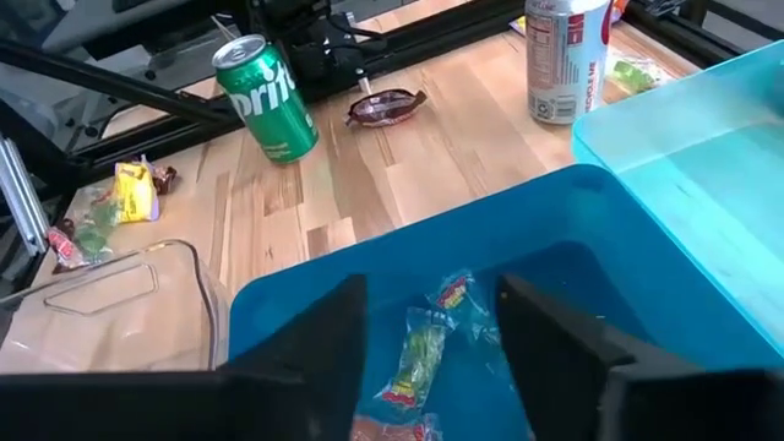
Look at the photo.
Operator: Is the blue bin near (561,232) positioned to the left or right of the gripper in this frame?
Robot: right
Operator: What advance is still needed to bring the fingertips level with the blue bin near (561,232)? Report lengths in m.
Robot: 0.174 m
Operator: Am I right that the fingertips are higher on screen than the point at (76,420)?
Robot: yes
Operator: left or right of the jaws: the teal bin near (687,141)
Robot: right
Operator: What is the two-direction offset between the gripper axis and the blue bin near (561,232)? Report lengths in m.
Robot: right by 0.108 m, down by 0.054 m
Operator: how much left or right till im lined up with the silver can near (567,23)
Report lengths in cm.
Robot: right by 11.6 cm
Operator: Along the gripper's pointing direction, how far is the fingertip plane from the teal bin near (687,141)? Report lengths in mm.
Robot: 229 mm
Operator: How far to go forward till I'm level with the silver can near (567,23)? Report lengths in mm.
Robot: 236 mm
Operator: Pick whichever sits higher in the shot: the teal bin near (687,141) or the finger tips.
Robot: the teal bin near (687,141)
